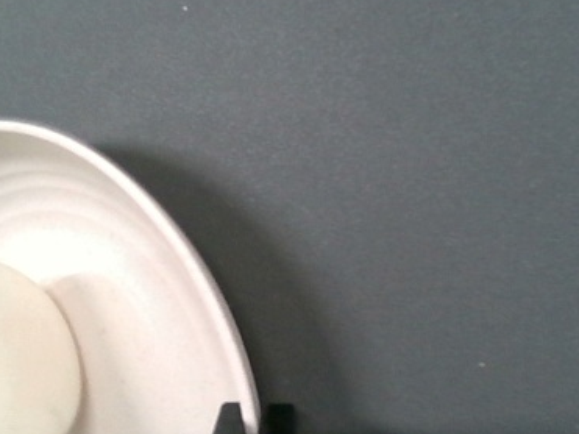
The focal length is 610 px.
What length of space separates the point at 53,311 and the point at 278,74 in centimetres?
10.4

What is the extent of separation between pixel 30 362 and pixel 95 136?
0.251 feet

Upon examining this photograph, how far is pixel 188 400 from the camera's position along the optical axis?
0.178 m

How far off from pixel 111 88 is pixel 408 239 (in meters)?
0.111

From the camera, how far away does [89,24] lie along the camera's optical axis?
8.08 inches

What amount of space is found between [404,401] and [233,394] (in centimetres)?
4.8

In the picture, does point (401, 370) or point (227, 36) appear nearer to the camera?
point (401, 370)

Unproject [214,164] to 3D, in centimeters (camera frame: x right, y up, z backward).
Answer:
(-2.3, 1.6, -18.4)

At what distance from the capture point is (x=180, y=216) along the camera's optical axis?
0.621 feet

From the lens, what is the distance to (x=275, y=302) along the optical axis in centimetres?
17.5

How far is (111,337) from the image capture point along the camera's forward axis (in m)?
0.192

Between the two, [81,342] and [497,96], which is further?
[81,342]

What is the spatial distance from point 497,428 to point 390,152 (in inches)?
2.93

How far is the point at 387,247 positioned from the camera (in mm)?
160

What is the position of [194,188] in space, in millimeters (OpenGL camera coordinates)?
(-29, 9, -187)

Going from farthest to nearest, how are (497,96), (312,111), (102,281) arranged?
1. (102,281)
2. (312,111)
3. (497,96)

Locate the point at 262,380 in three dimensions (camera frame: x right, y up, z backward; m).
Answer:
(-0.008, -0.048, -0.176)

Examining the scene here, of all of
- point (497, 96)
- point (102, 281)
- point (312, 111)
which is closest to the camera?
point (497, 96)

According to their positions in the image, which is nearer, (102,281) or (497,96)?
(497,96)

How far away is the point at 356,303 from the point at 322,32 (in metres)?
0.075

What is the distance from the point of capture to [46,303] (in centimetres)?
19.3

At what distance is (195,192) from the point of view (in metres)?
0.187

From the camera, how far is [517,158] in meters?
0.146
